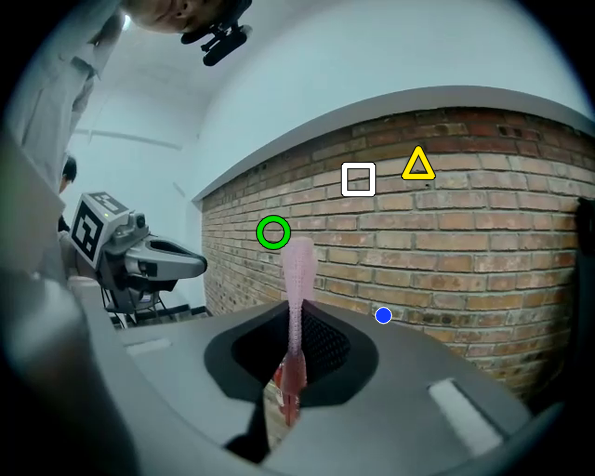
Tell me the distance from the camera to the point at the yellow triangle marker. 32.8 cm.
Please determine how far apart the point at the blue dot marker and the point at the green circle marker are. 59.3 cm.
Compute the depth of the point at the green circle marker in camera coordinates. 71.1 cm.
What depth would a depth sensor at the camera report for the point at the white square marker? 45.4 cm.
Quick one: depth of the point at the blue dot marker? 38.4 cm.
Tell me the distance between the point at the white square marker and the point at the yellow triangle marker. 20.2 cm.
